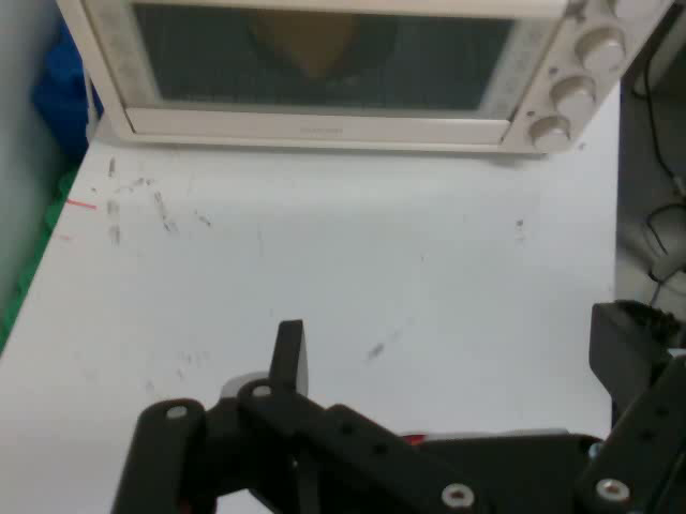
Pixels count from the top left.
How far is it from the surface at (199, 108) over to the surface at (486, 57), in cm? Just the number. 27.6
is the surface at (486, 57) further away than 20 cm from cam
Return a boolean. True
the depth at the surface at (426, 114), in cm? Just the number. 64.2
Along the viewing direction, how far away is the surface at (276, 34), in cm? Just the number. 56.0
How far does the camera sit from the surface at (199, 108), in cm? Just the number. 63.8
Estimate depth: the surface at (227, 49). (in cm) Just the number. 57.5
